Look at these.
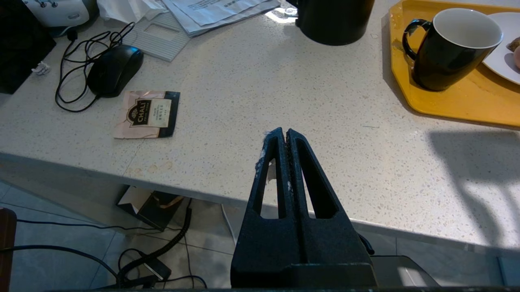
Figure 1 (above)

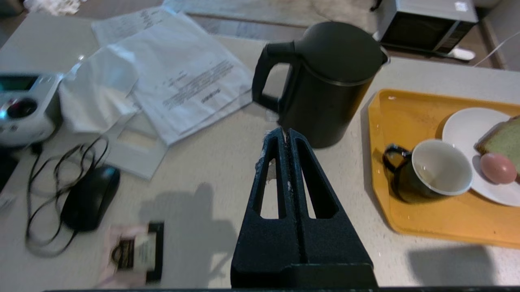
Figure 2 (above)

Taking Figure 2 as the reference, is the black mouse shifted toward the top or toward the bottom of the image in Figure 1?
toward the top
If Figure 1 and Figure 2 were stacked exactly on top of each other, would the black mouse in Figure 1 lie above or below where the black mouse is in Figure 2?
above
